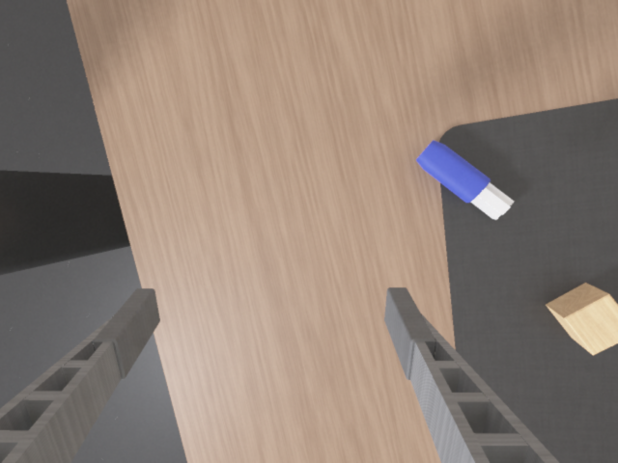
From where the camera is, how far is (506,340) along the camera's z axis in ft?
0.64

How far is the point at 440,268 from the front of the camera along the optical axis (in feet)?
0.65

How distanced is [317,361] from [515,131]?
0.550 ft

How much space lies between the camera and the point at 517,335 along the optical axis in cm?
19.3

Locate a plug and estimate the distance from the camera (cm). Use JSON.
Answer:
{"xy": [463, 179], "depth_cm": 17.7}

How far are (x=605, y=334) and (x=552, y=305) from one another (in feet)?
0.07

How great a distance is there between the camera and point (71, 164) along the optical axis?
0.98 m

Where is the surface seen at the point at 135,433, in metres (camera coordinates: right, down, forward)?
(-0.527, 0.612, 1.045)

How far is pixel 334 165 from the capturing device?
0.667 ft

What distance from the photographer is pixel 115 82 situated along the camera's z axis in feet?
0.75

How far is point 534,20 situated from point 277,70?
0.425 ft

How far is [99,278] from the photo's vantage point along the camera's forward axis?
39.60 inches

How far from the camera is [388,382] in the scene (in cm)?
21.2

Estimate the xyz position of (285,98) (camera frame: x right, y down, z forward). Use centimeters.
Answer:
(-1.4, -7.7, 20.5)

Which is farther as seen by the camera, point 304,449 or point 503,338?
point 304,449

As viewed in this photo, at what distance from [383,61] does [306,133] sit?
0.06 metres

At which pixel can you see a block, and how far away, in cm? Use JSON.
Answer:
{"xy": [592, 318], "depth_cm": 16.6}
